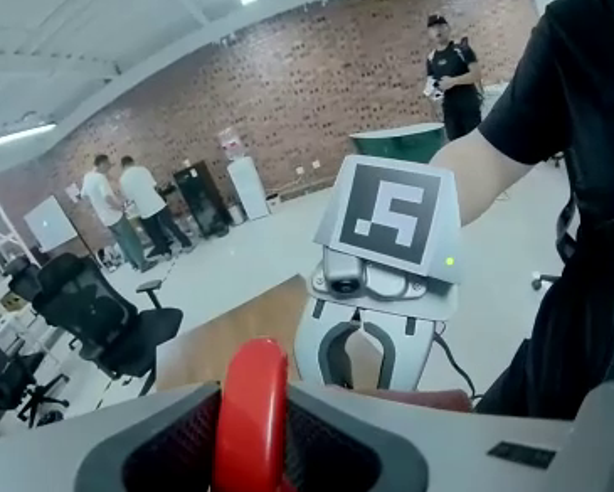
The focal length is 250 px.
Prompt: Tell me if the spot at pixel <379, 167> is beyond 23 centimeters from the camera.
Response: nope

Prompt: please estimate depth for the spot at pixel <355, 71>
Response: The camera is 308.0 centimeters from the spot at pixel <355, 71>.

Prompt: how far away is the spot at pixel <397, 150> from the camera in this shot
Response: About 312.7 centimeters from the camera.

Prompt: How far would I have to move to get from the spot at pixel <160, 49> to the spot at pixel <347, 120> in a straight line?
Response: Just about 277.8 centimeters.

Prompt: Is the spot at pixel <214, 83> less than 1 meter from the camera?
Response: nope

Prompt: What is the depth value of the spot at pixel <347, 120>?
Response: I'd estimate 338.2 centimeters.

